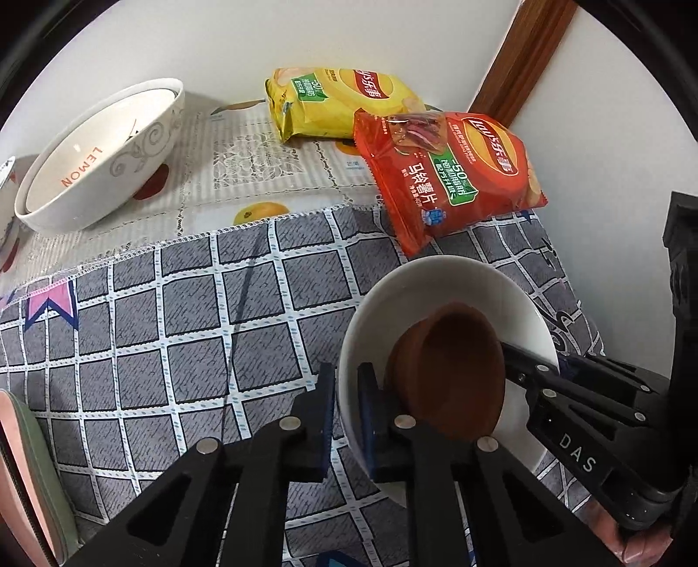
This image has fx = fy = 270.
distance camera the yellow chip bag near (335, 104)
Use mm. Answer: Estimated at 188 millimetres.
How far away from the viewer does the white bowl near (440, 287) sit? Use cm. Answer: The white bowl near (440, 287) sits about 13.1 centimetres away.
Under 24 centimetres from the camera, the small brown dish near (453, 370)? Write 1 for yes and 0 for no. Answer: 1
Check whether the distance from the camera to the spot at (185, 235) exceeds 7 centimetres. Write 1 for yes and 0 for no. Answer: 1
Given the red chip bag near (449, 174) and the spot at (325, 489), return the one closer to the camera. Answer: The spot at (325, 489) is nearer the lens.
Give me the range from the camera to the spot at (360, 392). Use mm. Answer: The spot at (360, 392) sits about 95 millimetres away.
